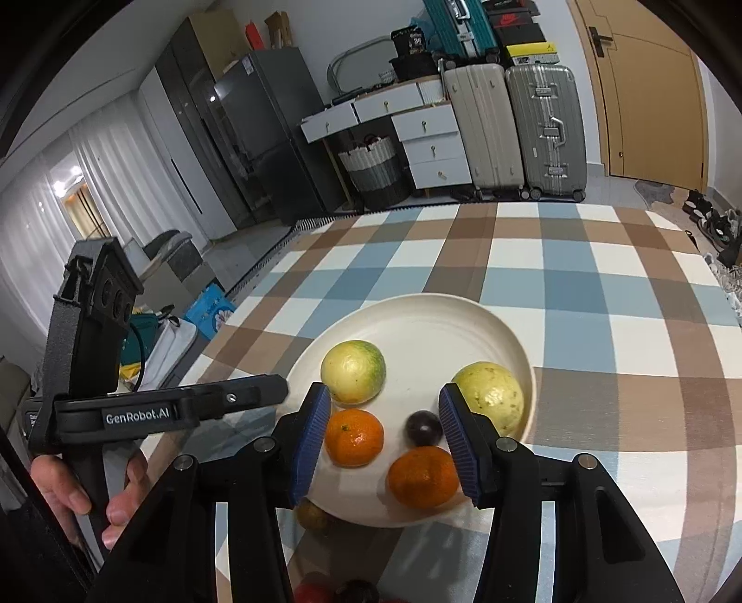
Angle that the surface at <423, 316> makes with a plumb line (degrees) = 57
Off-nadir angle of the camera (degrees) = 55
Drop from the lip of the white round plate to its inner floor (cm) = 2.2
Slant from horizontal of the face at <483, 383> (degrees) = 6
